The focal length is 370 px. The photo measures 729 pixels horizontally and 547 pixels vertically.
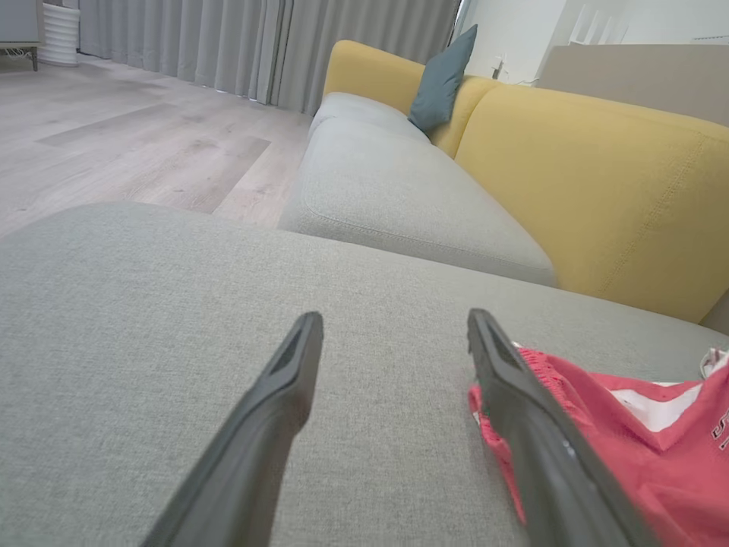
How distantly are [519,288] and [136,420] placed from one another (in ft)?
1.46

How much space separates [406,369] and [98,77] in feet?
10.74

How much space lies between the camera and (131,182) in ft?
4.41

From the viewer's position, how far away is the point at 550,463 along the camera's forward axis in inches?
2.35

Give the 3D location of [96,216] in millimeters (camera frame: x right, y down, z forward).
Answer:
(-280, -59, 407)

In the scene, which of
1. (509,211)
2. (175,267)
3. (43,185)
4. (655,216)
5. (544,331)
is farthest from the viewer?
(43,185)

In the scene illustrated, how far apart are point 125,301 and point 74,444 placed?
12.2cm

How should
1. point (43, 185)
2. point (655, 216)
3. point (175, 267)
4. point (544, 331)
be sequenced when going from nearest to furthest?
point (175, 267) → point (544, 331) → point (655, 216) → point (43, 185)

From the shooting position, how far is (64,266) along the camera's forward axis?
31.4cm

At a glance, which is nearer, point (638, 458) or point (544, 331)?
point (638, 458)

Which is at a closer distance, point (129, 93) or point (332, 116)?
point (332, 116)

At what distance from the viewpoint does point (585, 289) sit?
2.371 feet

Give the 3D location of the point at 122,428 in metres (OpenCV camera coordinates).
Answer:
(-0.130, 0.084, 0.202)

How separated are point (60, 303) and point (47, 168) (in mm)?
1351

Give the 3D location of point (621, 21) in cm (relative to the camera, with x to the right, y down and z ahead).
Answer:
(113.7, -112.3, 155.8)

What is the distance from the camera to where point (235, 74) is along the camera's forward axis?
11.095 ft

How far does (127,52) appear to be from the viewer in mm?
3278

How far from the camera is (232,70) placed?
3.37 meters

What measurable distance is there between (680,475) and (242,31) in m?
3.91

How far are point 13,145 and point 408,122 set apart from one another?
65.14 inches

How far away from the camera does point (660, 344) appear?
0.43 metres

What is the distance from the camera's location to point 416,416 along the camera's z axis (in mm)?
248

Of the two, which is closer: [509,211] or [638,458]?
[638,458]
